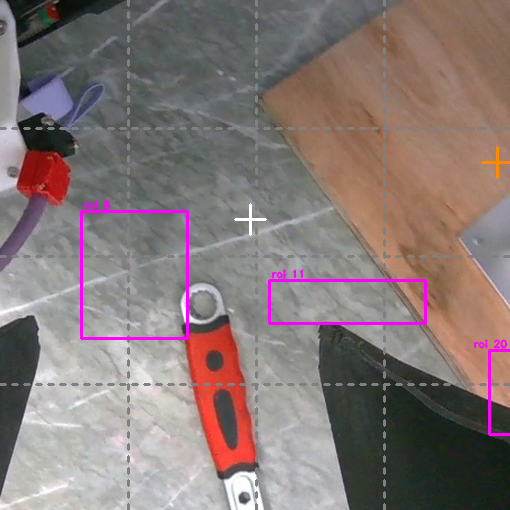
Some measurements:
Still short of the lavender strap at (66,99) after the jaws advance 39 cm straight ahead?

Nope.

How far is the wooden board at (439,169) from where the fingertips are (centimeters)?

Roughly 31.1 cm.

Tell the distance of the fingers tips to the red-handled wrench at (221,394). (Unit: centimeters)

Roughly 20.0 cm.

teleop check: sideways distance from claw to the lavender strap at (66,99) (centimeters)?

Left 8.6 cm.

